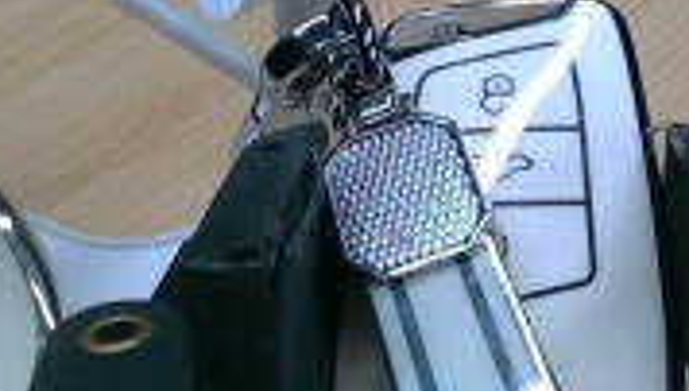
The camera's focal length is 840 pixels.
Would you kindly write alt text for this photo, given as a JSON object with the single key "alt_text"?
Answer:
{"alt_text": "Close-up of a white car key with a shiny textured metal charm, beside black gripper parts, above a wood-grain surface."}
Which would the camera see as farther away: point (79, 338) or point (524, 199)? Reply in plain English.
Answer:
Of point (79, 338) and point (524, 199), the one sitting further away is point (524, 199).
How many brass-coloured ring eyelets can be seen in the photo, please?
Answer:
One
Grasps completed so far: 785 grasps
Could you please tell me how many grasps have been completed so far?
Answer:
785 grasps
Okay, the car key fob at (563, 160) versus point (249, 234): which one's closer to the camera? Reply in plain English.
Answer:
Of the car key fob at (563, 160) and point (249, 234), the lower depth value goes to point (249, 234).
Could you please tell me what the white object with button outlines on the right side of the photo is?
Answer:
A car key fob
